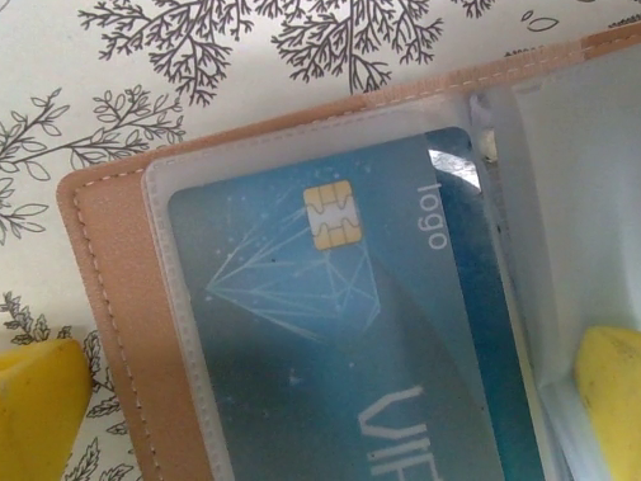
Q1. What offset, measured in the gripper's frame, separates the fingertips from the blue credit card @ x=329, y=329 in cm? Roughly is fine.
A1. Move the gripper 0 cm to the left, 1 cm up and 0 cm back.

